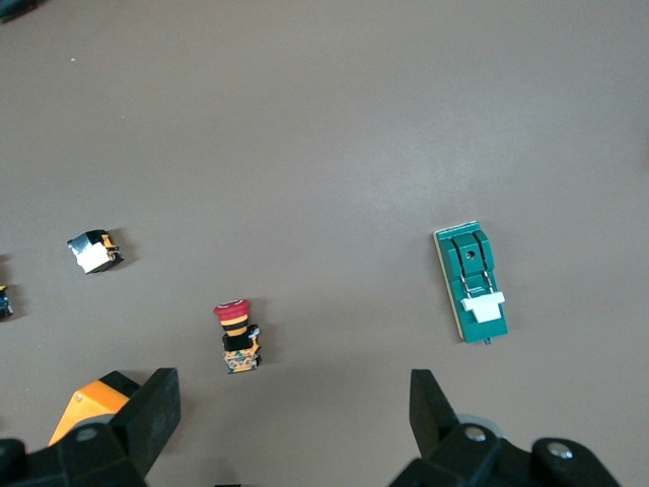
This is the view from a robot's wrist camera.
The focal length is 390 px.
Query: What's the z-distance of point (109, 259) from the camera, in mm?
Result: ~434 mm
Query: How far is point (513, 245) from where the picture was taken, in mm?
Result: ~418 mm
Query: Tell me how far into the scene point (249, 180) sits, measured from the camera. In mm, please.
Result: ~443 mm
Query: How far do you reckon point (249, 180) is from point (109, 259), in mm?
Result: ~179 mm
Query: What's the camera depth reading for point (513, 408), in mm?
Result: ~425 mm
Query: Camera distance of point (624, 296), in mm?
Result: ~409 mm
